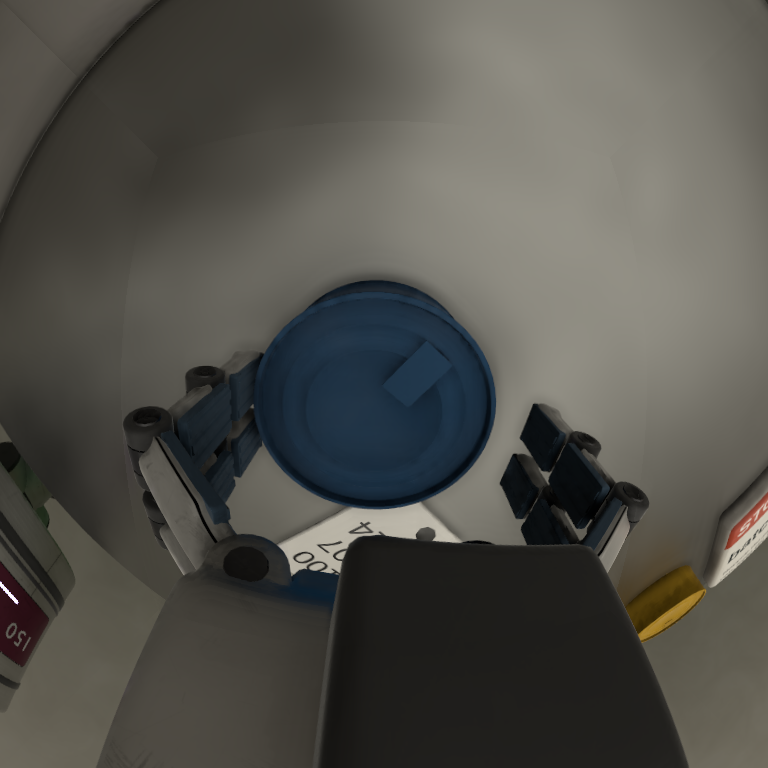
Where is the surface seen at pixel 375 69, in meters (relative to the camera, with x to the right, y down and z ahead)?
(-0.004, -0.148, 0.108)

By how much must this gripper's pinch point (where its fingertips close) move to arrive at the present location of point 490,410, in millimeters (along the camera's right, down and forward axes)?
(38, -8, -20)

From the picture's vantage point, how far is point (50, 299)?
0.146 m

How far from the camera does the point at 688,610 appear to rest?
269mm

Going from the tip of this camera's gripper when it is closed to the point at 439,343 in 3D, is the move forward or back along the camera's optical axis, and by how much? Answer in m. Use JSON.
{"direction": "back", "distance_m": 0.027}

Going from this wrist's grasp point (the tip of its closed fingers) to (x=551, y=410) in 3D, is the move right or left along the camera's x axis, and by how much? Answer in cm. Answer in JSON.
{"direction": "right", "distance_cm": 6.9}

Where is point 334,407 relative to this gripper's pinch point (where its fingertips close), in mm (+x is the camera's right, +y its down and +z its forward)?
(-24, -10, -17)

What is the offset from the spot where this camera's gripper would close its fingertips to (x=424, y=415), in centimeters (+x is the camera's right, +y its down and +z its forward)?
(1.2, -0.6, -1.6)

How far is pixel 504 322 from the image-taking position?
0.521 ft

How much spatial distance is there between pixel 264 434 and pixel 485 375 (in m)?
0.092

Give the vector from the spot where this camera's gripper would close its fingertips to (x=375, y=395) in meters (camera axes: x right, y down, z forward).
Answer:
(-0.008, -0.014, -0.019)

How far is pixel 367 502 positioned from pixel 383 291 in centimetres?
9.5

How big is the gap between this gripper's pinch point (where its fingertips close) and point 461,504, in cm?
9.5

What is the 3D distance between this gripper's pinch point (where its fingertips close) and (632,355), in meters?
0.152

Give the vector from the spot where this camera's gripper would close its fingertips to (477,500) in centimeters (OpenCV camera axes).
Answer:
(5.7, 5.8, 5.7)

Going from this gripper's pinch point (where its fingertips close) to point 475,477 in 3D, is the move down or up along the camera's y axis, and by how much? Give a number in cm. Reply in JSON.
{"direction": "down", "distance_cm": 3.9}

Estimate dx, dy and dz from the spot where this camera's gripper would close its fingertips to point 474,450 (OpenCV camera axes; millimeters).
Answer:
(34, 10, -10)

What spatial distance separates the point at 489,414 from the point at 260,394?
0.092 m

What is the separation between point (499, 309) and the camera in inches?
6.15

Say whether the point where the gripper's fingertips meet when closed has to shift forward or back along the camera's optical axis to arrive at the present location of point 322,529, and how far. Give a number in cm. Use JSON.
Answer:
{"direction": "forward", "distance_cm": 6.2}
